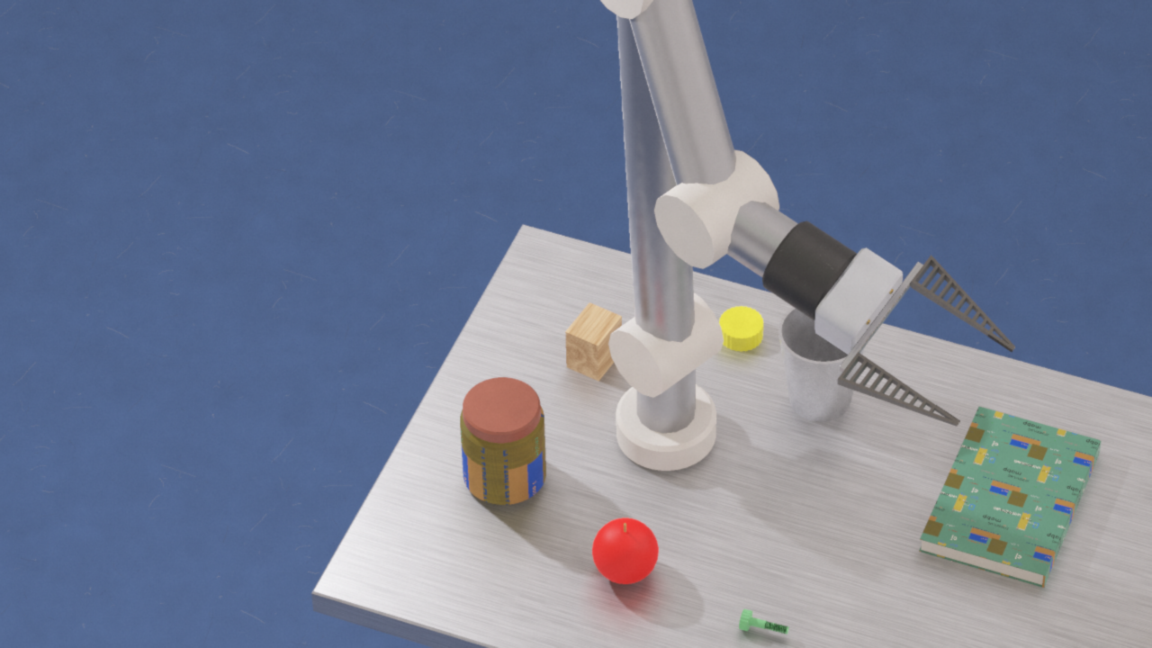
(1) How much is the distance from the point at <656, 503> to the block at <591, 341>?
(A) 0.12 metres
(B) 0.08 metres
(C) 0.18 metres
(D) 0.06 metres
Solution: C
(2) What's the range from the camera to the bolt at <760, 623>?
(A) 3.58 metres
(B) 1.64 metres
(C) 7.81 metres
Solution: A
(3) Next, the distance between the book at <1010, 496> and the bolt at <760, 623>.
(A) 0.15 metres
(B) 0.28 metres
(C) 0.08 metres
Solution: B
